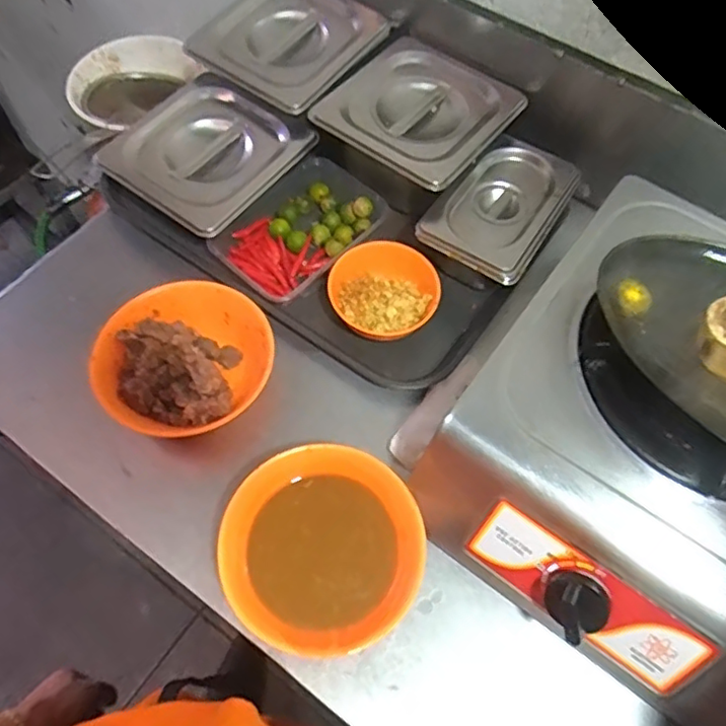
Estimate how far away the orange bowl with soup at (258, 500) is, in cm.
49.0
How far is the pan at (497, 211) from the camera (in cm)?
62.5
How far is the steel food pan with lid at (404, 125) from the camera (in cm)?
64.2
